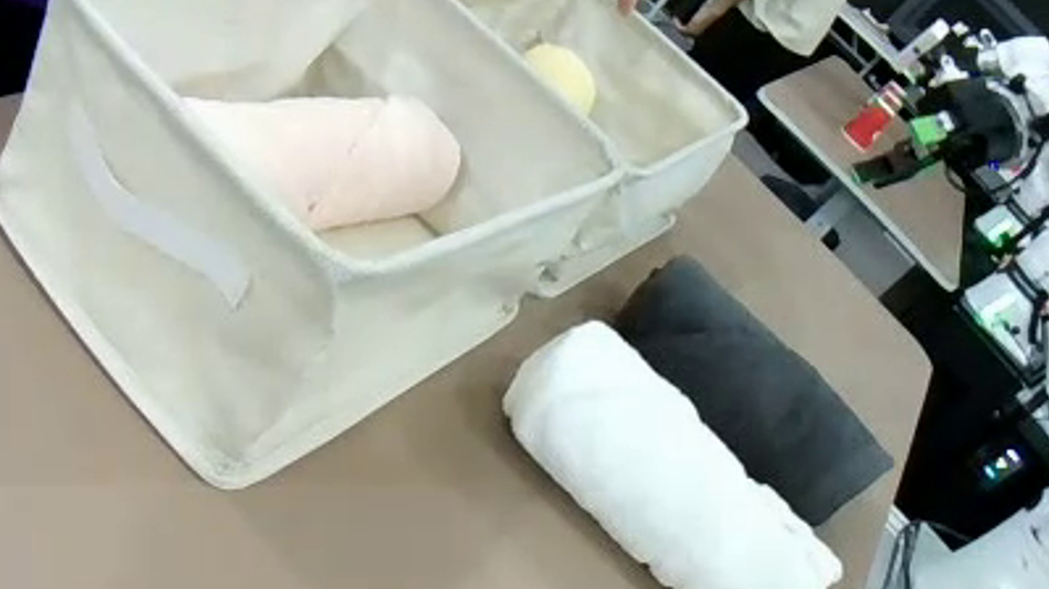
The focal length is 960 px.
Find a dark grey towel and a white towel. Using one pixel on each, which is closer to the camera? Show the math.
Dark grey towel: at (792, 432), depth ≈ 63.9 cm
White towel: at (616, 435), depth ≈ 50.4 cm
Depths: 50.4 < 63.9
Closer: white towel
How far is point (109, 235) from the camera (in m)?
0.384
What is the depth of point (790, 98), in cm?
202.9
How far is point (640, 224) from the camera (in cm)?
74.3
